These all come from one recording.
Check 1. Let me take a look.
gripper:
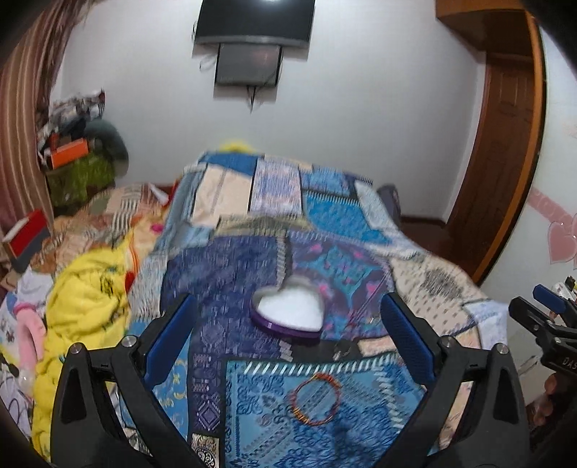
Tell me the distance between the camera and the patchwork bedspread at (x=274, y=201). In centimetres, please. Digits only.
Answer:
70.3
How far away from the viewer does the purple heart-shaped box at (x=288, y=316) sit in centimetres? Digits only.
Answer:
26.9
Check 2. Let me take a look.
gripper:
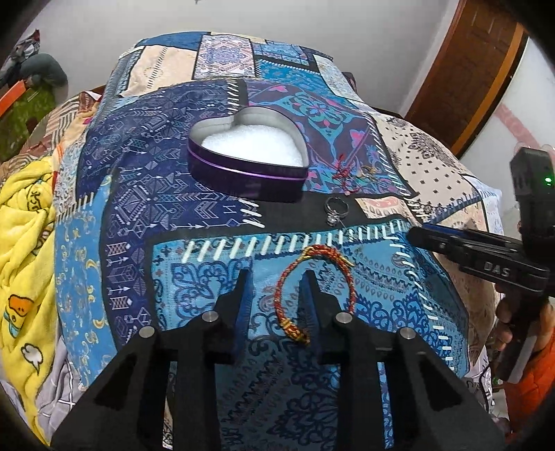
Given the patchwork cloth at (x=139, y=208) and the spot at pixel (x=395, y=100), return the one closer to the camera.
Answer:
patchwork cloth at (x=139, y=208)
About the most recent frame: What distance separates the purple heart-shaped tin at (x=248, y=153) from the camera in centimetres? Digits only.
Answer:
16.0
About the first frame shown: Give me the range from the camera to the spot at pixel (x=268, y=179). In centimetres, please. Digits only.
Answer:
77.3
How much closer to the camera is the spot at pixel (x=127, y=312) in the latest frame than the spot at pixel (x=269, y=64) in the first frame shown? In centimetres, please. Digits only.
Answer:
96.5
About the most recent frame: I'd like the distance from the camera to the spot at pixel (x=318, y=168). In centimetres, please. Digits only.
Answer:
21.2
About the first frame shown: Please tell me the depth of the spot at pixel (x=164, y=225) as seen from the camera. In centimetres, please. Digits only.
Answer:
53.7
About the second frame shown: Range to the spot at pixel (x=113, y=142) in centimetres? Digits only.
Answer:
16.3
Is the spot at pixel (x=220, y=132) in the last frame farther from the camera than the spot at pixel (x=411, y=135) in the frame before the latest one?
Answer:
No
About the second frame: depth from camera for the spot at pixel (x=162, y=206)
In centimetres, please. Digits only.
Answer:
13.7
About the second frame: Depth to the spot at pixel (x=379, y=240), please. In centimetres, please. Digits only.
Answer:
17.0
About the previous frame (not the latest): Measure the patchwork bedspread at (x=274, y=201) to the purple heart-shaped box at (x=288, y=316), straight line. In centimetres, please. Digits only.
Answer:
48.4
